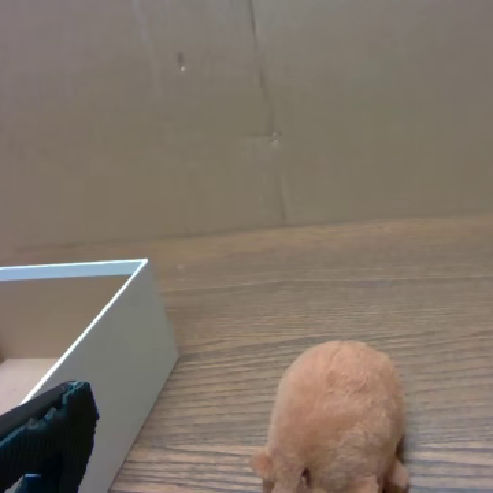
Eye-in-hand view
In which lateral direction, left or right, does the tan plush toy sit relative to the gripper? right
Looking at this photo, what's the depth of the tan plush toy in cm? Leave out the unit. 22.0
